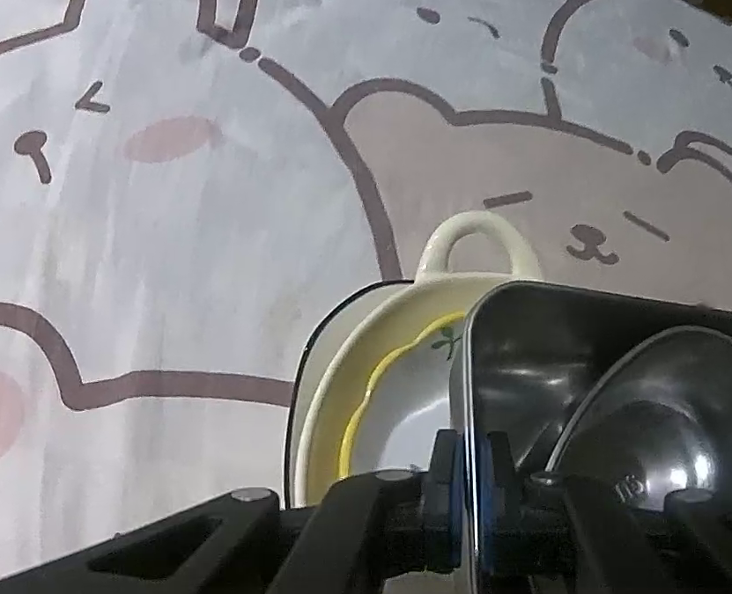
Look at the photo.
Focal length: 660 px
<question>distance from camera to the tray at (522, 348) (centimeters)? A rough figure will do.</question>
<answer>18</answer>
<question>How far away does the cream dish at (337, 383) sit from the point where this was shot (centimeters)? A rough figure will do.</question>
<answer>23</answer>
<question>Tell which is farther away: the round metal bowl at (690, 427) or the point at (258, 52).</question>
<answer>point at (258, 52)</answer>
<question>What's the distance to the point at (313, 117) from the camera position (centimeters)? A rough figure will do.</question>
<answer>37</answer>
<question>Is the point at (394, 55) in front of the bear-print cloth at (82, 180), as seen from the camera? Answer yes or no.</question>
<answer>no</answer>
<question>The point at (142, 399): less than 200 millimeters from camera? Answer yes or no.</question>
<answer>no</answer>
